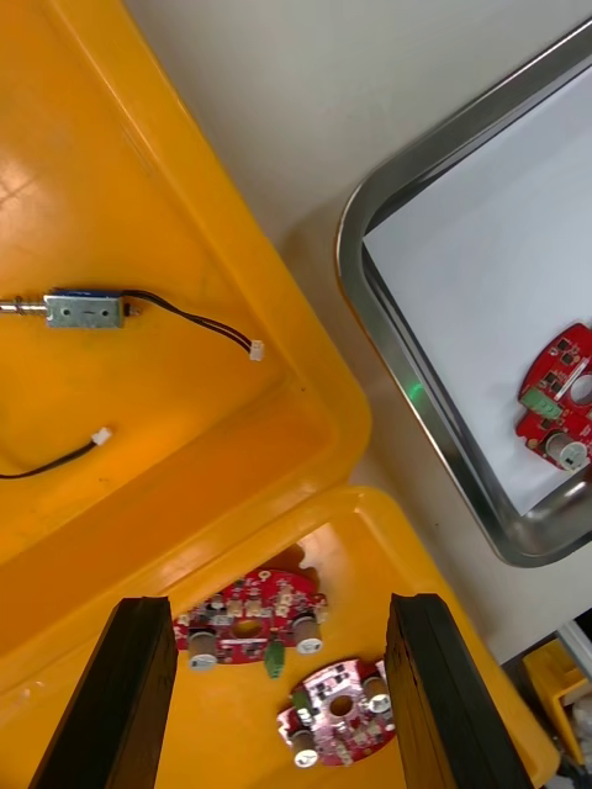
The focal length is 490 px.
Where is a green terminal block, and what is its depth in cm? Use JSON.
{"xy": [533, 398], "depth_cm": 26.9}
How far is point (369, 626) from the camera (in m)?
0.324
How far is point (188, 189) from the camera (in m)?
0.143
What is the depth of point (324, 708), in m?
0.337
